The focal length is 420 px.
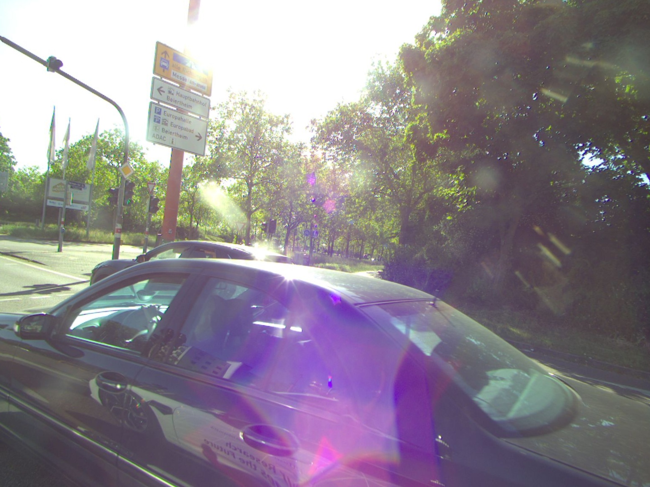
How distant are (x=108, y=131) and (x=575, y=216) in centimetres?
3952

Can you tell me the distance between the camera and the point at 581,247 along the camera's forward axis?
47.1 feet

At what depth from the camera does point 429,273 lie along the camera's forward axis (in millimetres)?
15502

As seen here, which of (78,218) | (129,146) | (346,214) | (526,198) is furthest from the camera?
(78,218)

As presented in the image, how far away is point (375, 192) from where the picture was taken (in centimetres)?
3354

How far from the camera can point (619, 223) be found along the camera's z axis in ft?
50.3

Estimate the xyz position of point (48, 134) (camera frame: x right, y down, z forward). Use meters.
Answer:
(-22.04, -8.33, 32.93)

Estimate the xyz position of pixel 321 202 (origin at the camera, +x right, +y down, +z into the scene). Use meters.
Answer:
(-0.27, -3.04, 31.99)

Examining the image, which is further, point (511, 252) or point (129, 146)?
point (129, 146)

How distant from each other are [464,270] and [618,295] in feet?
16.5

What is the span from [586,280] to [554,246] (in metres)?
5.30

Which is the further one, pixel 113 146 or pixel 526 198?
pixel 113 146

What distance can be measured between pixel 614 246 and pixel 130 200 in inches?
629

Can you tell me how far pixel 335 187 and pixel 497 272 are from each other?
16.6 metres

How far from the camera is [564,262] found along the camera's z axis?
1434cm

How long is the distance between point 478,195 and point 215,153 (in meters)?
25.4

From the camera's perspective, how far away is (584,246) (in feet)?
47.5

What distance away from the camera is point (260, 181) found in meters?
37.5

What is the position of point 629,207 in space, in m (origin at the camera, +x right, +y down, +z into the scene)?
(8.05, -0.91, 11.23)

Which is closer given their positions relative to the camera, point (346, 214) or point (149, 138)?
point (149, 138)

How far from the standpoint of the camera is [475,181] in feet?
40.4

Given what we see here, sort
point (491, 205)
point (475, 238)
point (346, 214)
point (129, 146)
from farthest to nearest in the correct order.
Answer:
point (129, 146) > point (346, 214) > point (475, 238) > point (491, 205)

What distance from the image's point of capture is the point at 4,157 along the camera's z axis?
57296mm
